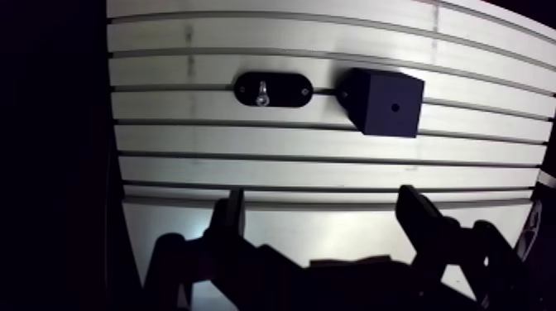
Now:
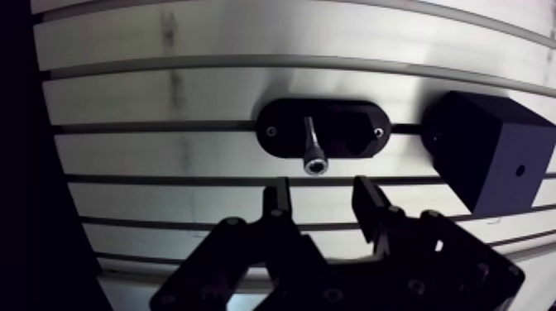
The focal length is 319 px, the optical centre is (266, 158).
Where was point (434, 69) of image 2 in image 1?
[344, 55]
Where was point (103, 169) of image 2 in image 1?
[141, 114]
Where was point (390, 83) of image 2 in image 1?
[313, 64]
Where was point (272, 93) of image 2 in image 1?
[244, 69]
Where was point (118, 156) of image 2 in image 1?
[152, 106]
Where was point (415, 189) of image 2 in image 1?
[338, 134]
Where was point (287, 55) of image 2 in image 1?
[253, 48]
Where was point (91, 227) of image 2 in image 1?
[124, 159]
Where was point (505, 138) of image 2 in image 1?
[376, 85]
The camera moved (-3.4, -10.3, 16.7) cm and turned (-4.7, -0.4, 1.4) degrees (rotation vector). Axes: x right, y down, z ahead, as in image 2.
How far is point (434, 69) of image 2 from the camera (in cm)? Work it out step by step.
Same point in image 1: (344, 55)
Lens distortion: too large to triangulate
Depth by eye ≈ 22.6 cm
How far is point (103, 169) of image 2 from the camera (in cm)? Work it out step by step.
Same point in image 1: (141, 114)
Lens distortion: too large to triangulate
Depth by eye ≈ 25.6 cm
